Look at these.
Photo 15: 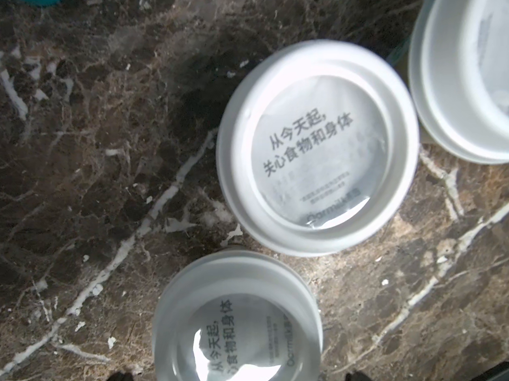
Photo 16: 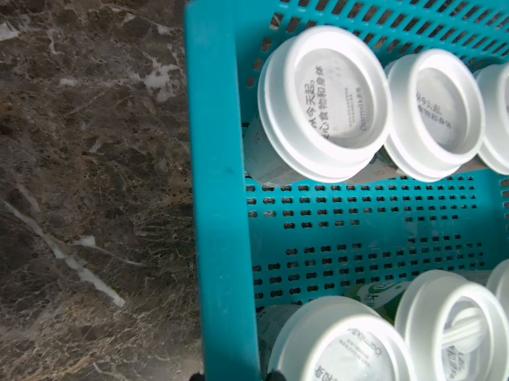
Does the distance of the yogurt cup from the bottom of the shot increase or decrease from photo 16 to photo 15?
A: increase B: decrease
B: decrease
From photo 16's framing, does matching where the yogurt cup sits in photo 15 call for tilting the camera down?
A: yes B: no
B: no
